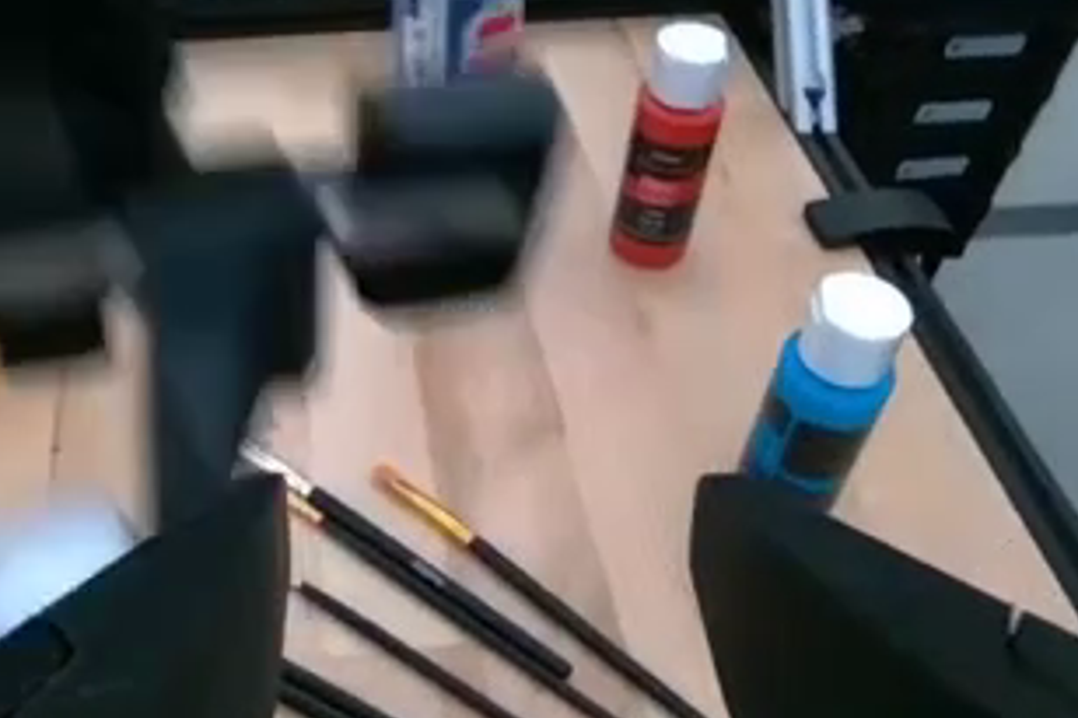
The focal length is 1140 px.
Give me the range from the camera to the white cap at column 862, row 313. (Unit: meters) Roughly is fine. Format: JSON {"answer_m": 0.32}
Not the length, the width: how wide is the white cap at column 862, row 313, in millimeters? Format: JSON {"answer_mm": 24}
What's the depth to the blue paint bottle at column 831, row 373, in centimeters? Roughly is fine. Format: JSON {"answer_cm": 32}
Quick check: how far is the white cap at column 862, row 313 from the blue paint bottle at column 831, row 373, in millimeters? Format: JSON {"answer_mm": 19}
